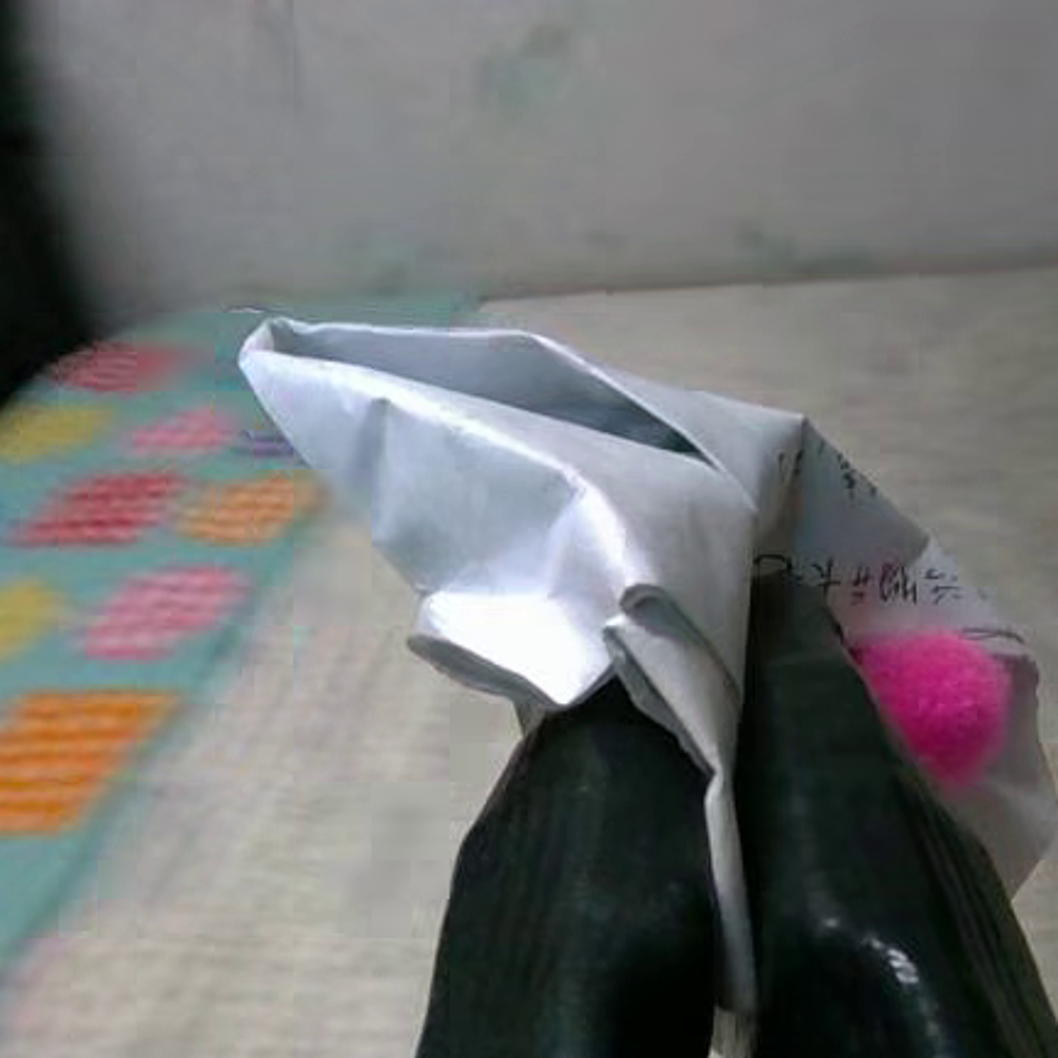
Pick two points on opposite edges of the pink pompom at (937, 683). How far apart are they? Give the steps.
Actual size ≈ 1.6 cm
Edge pixels: (903, 636), (991, 756)
Size in the image = √((991 - 903)² + (756 - 636)²) = 149 px
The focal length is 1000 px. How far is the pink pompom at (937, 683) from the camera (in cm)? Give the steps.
Depth = focal length × actual size / size in the image = 1000 × 1.6 / 149 = 10.7 cm
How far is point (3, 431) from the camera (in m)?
1.09
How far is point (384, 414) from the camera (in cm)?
8.4
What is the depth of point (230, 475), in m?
0.96
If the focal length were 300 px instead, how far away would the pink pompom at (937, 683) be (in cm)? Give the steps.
Depth = focal length × actual size / size in the image = 300 × 1.6 / 149 = 3.2 cm
